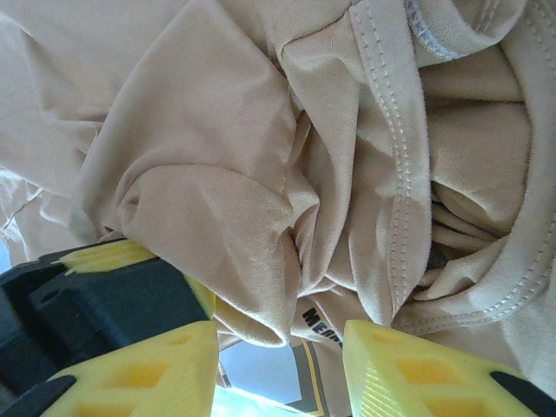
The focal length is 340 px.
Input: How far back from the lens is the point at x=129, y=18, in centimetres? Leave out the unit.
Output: 17.9
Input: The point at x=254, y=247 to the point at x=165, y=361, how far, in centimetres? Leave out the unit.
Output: 5.9
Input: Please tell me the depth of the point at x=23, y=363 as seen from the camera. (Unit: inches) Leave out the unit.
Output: 3.6
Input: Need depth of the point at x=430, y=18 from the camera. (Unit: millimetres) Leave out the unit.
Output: 91
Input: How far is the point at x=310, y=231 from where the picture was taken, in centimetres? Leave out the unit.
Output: 14.3
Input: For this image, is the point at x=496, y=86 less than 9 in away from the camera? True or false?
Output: True
